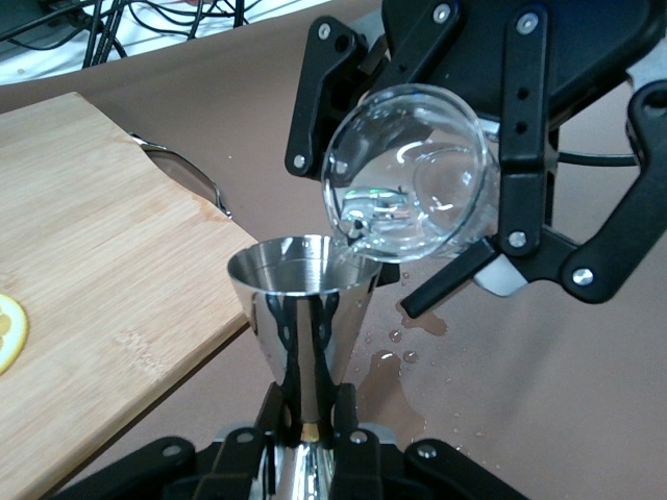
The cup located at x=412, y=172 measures 5.4 cm across.
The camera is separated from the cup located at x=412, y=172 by 12.5 cm.
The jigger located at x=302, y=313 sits 10.8 cm from the camera.
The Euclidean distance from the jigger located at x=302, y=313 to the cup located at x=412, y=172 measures 5.5 cm.
